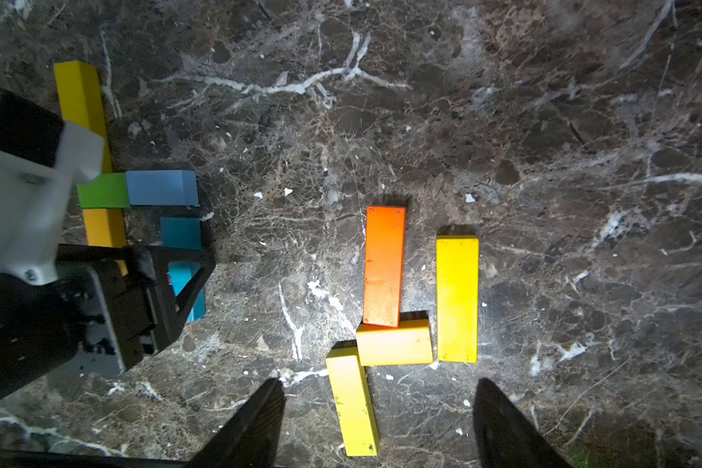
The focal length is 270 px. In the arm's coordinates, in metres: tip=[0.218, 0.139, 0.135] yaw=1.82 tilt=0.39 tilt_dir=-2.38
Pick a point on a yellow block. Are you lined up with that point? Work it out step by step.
Yellow block: pixel (354, 404)
Where the gripper would land: (408, 281)
Gap right in the image ≈ -0.043 m
Gap up in the image ≈ -0.101 m
Image right, in the arm's axes = (cos(yaw), sin(yaw)) = (cos(1.82), sin(1.82)) = (-0.247, 0.969)
Image up, in the arm's axes = (-sin(yaw), cos(yaw)) = (-0.969, -0.247)
Move = gap right × image right + gap up × image up = -0.043 × (-0.247, 0.969) + (-0.101) × (-0.969, -0.247) = (0.108, -0.017) m
New position = tip + move = (0.218, 0.139) + (0.108, -0.017) = (0.326, 0.122) m
Length of the move = √(0.108² + (-0.017)²) = 0.109 m
Lined up (within 0.02 m)? 0.109 ≥ 0.02, so no
